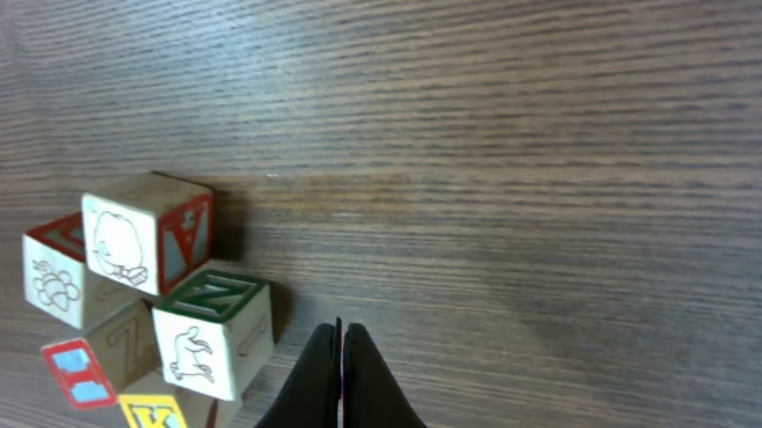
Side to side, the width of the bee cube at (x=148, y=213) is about 1.6 in.
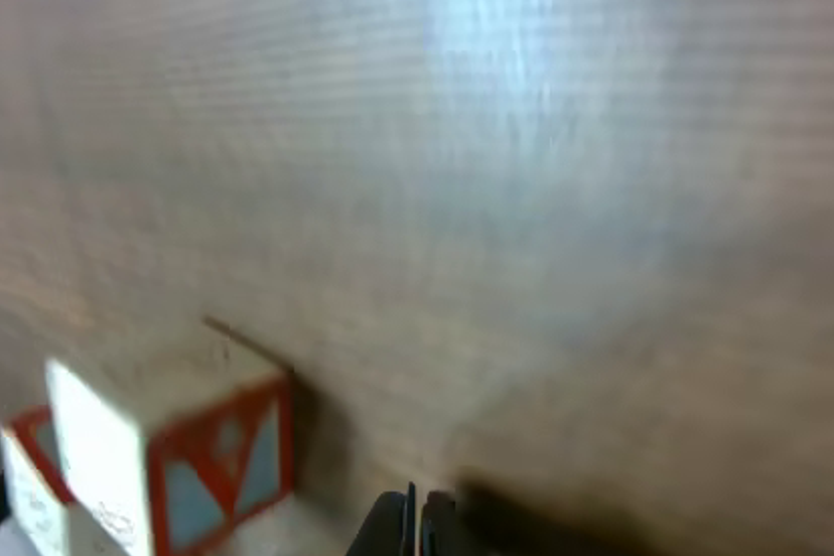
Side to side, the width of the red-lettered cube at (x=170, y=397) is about 1.6 in.
